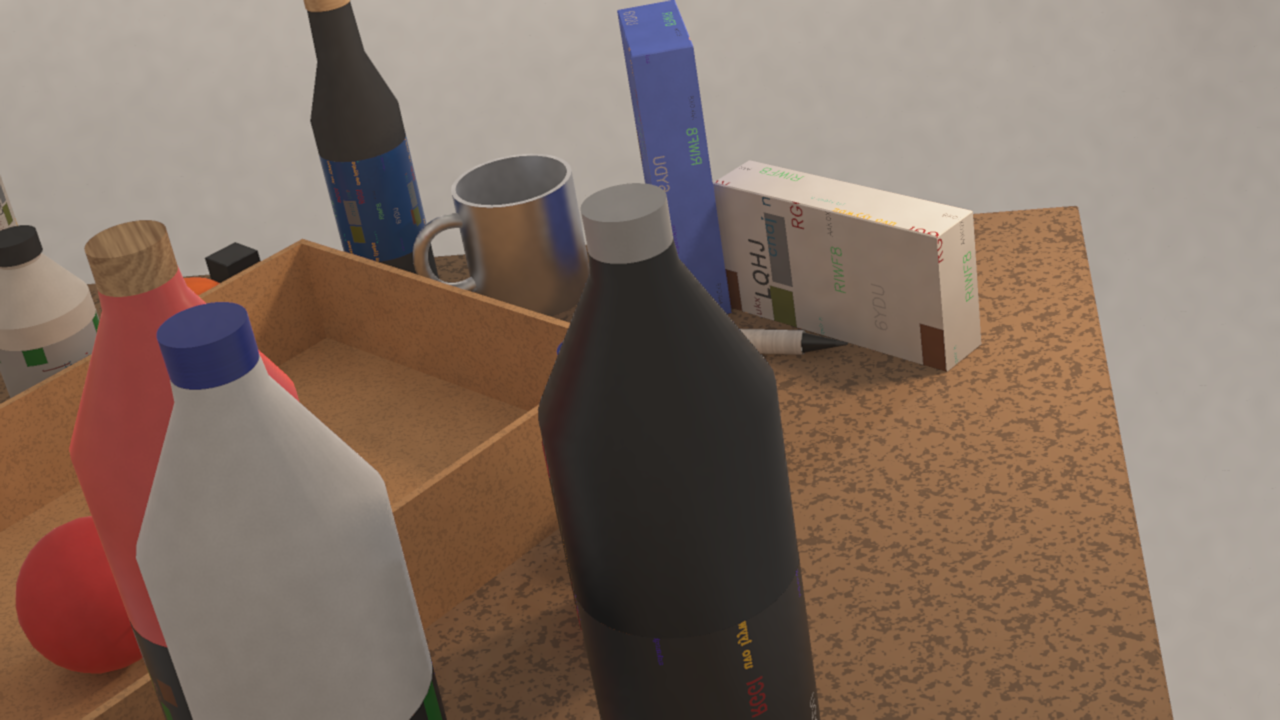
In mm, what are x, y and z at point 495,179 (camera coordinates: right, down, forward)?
(-99, -124, 1261)

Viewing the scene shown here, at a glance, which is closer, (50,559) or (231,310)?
(231,310)

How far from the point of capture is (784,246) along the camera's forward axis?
3.747 ft

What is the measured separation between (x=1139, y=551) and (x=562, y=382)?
0.399m

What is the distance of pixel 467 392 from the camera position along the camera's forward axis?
3.792ft

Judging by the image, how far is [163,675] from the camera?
0.728 meters

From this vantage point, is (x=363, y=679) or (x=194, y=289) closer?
(x=363, y=679)

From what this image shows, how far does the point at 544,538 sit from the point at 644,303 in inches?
15.73

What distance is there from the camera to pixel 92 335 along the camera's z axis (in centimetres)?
112.8

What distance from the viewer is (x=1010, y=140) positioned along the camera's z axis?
3004 mm

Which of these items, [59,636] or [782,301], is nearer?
[59,636]

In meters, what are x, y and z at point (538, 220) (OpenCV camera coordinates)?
(-0.066, -0.091, 1.198)

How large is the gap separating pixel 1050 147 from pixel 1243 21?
593 millimetres

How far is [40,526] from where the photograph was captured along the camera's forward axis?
109.4 cm

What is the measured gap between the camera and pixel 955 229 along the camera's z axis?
1.064 meters

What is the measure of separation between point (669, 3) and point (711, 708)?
23.81 inches

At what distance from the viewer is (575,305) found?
124.0 cm

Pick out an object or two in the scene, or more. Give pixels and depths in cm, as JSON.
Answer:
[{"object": "bottle", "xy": [362, 144], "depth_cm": 121.0}]
